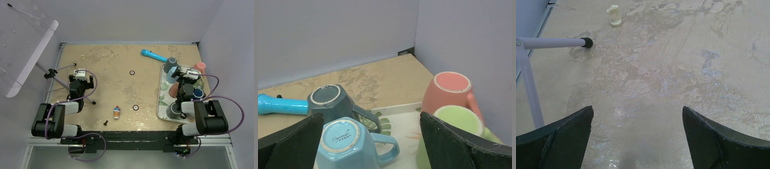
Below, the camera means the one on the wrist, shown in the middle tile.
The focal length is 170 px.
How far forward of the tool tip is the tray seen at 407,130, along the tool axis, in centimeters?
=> 9.2 cm forward.
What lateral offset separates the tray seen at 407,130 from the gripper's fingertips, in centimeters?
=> From here, 7.0 cm right.
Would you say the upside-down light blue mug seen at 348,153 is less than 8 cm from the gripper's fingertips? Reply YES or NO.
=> YES
